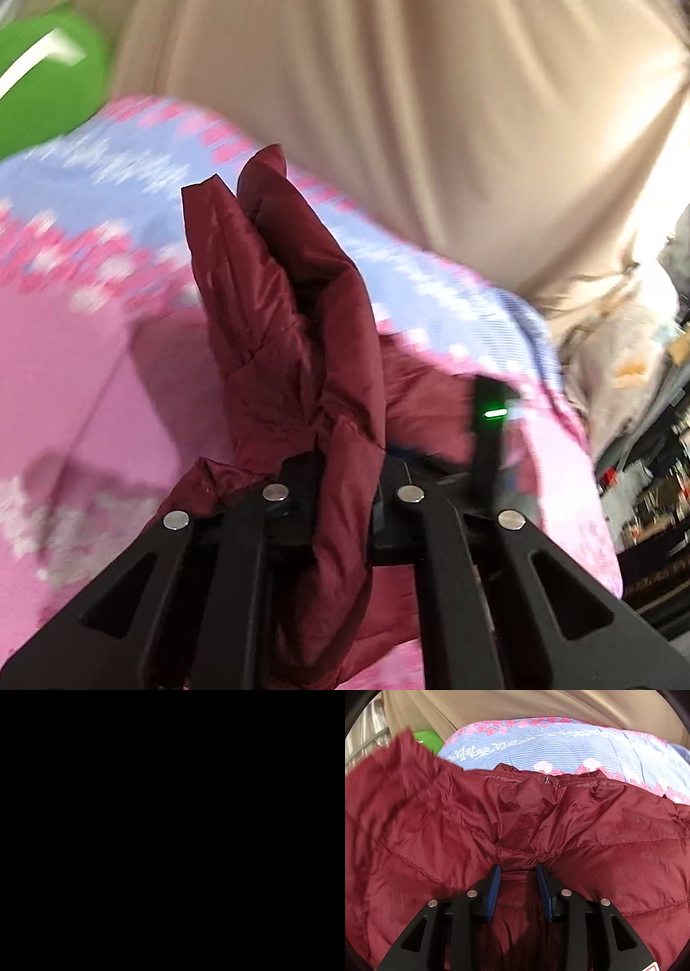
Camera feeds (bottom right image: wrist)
The picture puts the quilted maroon puffer jacket at column 518, row 824 at a depth of 135 mm.
The spot at pixel column 572, row 767 has a depth from the camera of 237 mm.
The picture puts the floral pink-and-blue bedsheet at column 561, row 746 at a depth of 254 mm.
The depth offset of the spot at pixel column 446, row 742 relative to the spot at pixel column 516, row 749 is 82 mm.
The distance between the lens and the spot at pixel column 462, row 797 is 145 mm.
